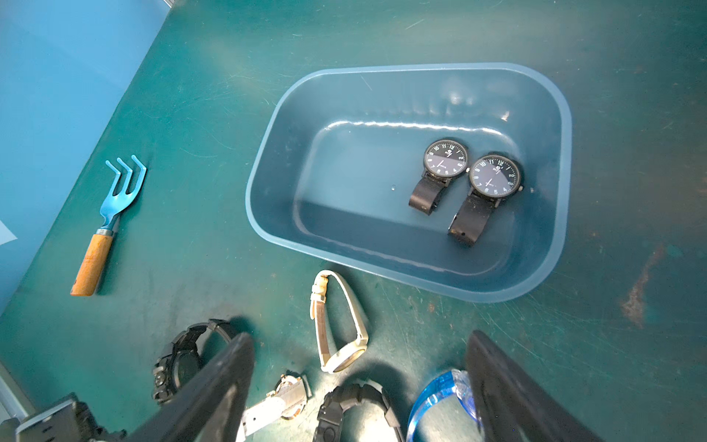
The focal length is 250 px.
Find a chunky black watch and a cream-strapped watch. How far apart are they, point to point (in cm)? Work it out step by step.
Chunky black watch: at (445, 160), depth ~ 23.4 cm
Cream-strapped watch: at (335, 362), depth ~ 19.6 cm
Offset across the image ~ 18.7 cm
Depth offset = 23.4 - 19.6 = 3.8 cm
Distance = sqrt(offset across the image**2 + depth offset**2) = sqrt(18.7**2 + 3.8**2) = 19.1 cm
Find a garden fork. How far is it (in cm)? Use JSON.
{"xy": [114, 204], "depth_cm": 39.3}
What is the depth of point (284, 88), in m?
0.36
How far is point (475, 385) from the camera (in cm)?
8.9
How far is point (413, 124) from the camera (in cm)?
26.4
